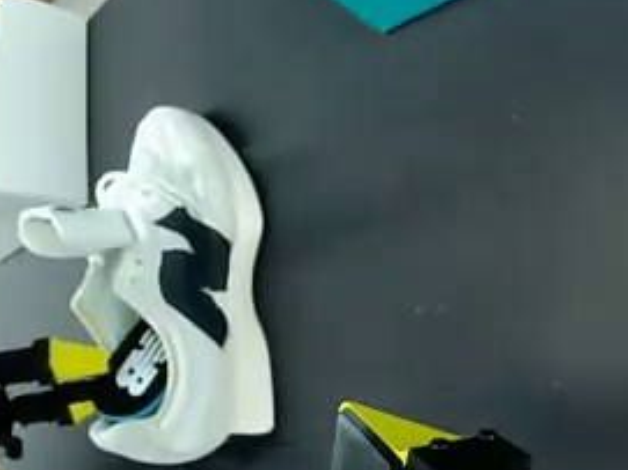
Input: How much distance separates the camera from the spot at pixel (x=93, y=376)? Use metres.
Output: 0.294 m
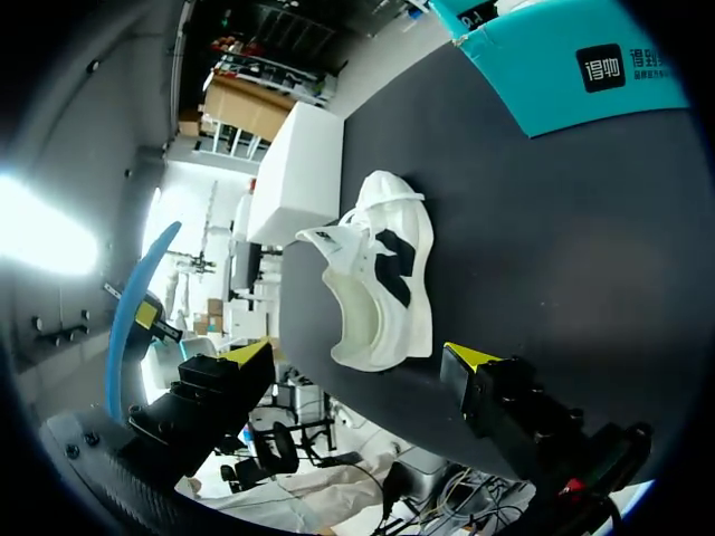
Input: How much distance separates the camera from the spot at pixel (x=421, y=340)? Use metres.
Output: 0.282 m
